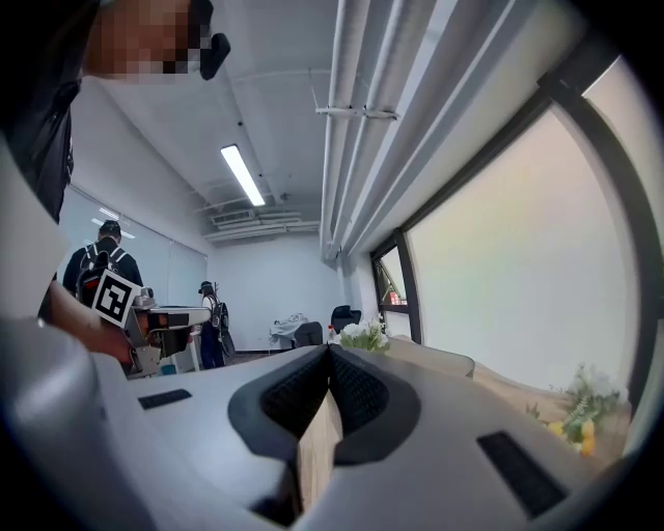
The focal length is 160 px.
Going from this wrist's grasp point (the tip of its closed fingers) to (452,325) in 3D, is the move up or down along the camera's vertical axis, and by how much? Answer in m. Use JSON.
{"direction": "down", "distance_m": 0.396}

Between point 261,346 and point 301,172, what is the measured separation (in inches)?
133.05

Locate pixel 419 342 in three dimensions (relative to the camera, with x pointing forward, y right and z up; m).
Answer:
(1.357, 0.872, -0.746)

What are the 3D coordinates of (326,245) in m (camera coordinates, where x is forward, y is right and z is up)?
(2.521, -0.090, 0.364)

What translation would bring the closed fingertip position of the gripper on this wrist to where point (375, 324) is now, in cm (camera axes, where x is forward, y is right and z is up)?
(34.9, 13.9, -11.9)

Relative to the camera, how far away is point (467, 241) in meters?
0.843

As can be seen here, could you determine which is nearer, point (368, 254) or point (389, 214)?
point (389, 214)

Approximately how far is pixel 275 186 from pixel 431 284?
2.815 metres

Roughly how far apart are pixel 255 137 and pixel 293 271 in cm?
244.2

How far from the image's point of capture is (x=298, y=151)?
6.473 feet

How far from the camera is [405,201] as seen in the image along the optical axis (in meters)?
1.075

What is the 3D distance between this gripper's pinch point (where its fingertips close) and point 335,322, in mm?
2104

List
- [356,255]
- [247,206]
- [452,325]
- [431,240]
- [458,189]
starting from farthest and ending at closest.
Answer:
[247,206]
[356,255]
[431,240]
[452,325]
[458,189]

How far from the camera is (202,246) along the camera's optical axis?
2830 mm

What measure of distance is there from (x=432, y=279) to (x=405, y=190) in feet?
2.605

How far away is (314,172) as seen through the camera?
2415mm

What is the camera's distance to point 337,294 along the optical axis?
3.211 metres

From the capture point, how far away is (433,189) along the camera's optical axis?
3.052 ft

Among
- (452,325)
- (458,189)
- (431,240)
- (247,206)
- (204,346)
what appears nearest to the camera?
(458,189)

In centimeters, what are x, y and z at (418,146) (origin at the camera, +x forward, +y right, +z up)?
(72.9, 51.6, 72.2)

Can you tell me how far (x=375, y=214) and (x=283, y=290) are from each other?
7.856 feet

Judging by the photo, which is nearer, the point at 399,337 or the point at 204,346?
the point at 399,337

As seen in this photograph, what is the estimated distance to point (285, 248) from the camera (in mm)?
3346

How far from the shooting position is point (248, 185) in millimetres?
1881

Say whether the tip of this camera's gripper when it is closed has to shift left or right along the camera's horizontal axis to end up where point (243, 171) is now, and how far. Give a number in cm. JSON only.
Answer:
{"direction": "left", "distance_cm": 110.2}

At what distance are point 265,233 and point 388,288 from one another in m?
2.630

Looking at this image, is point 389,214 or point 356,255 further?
point 356,255
